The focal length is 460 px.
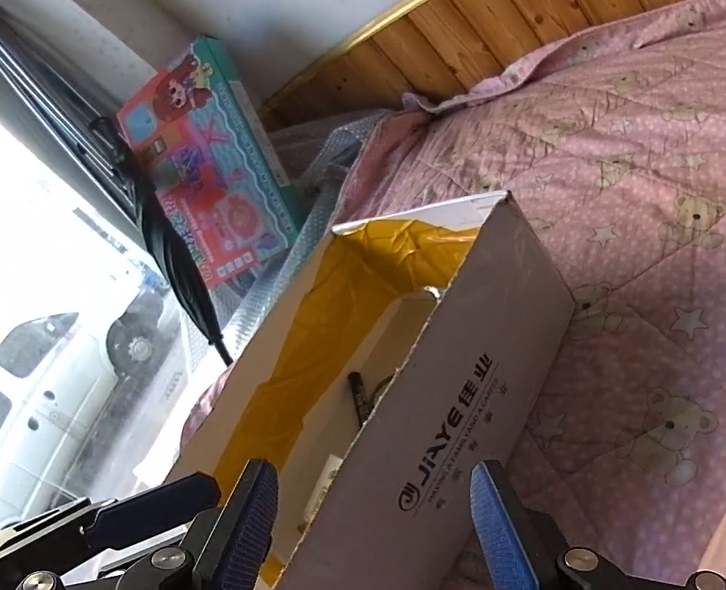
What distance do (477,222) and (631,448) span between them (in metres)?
0.194

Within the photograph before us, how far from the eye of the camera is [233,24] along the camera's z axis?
86.4 cm

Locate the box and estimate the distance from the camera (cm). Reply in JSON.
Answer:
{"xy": [451, 424], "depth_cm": 25.7}

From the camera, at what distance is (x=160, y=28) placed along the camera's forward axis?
87.9 centimetres

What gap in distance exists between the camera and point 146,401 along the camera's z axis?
3828mm

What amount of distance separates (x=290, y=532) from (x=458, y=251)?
29.9 cm

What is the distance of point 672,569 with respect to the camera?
0.555 ft

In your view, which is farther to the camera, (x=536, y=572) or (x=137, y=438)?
(x=137, y=438)

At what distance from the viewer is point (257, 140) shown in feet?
2.745

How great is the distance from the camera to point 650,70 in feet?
1.501

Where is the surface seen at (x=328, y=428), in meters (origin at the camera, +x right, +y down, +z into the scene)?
(-0.036, 0.136, 0.456)

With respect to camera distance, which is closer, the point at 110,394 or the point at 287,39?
the point at 287,39

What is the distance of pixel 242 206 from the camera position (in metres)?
0.876

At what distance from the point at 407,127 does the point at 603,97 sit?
1.221ft

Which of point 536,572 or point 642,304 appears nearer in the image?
point 536,572

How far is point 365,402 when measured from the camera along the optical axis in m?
0.432

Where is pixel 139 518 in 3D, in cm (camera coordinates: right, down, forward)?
(-9.2, 8.8, 15.4)

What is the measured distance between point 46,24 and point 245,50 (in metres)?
0.599
